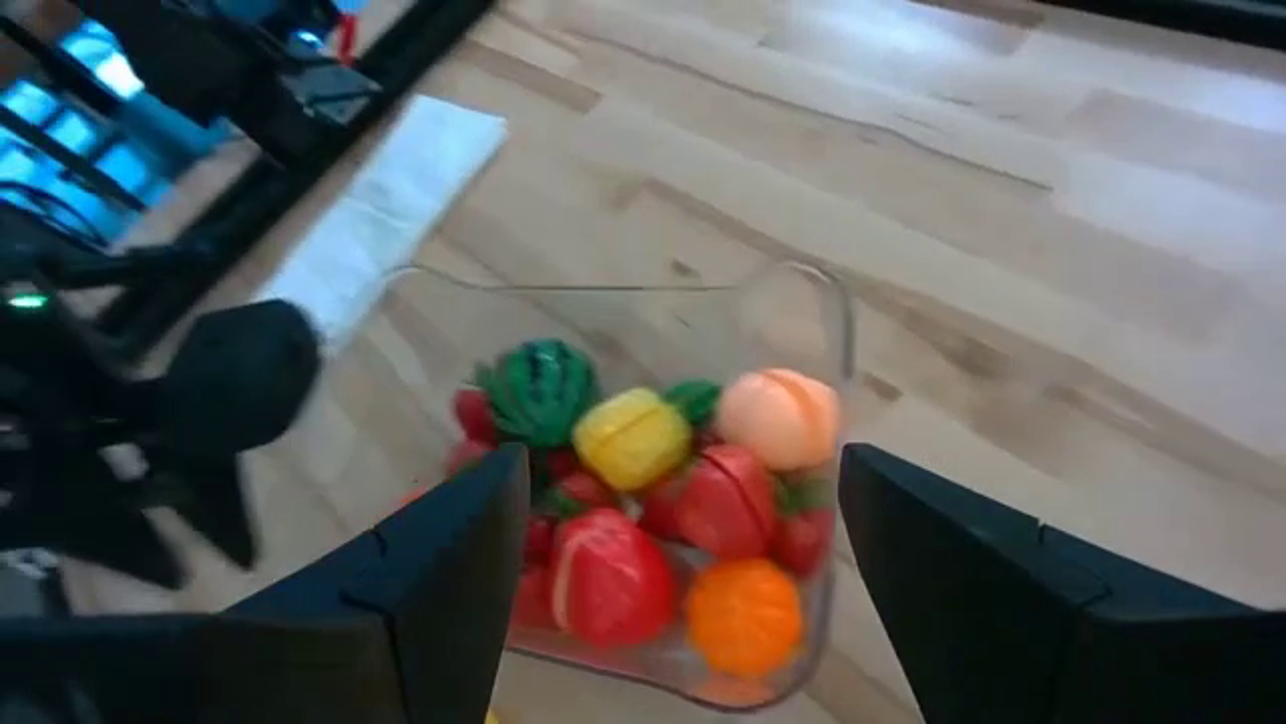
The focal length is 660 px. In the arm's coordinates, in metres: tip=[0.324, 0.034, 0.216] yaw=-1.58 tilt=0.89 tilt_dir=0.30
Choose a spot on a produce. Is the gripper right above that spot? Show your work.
Produce: at (744, 610)
Spot straight below the gripper: (841, 616)
Error right in the image ≈ -0.035 m
Error up in the image ≈ 0.000 m
Image right, in the arm's axes = (cos(yaw), sin(yaw)) = (cos(-1.58), sin(-1.58)) = (-0.009, -1.000)
Image up, in the arm's axes = (-sin(yaw), cos(yaw)) = (1.000, -0.009)
Move = error right × image right + error up × image up = -0.035 × (-0.009, -1.000) + 0.000 × (1.000, -0.009) = (0.000, 0.035) m
New position = tip + move = (0.324, 0.034) + (0.000, 0.035) = (0.324, 0.069) m
Length of the move = √(0.000² + 0.035²) = 0.035 m
Lined up (within 0.02 m)? 0.035 ≥ 0.02, so no
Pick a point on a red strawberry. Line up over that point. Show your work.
Red strawberry: at (471, 405)
Spot straight below the gripper: (841, 616)
Error right in the image ≈ -0.185 m
Error up in the image ≈ 0.114 m
Image right, in the arm's axes = (cos(yaw), sin(yaw)) = (cos(-1.58), sin(-1.58)) = (-0.009, -1.000)
Image up, in the arm's axes = (-sin(yaw), cos(yaw)) = (1.000, -0.009)
Move = error right × image right + error up × image up = -0.185 × (-0.009, -1.000) + 0.114 × (1.000, -0.009) = (0.116, 0.184) m
New position = tip + move = (0.324, 0.034) + (0.116, 0.184) = (0.440, 0.218) m
Length of the move = √(0.116² + 0.184²) = 0.218 m
Lined up already (within 0.02 m)? 0.218 ≥ 0.02, so no
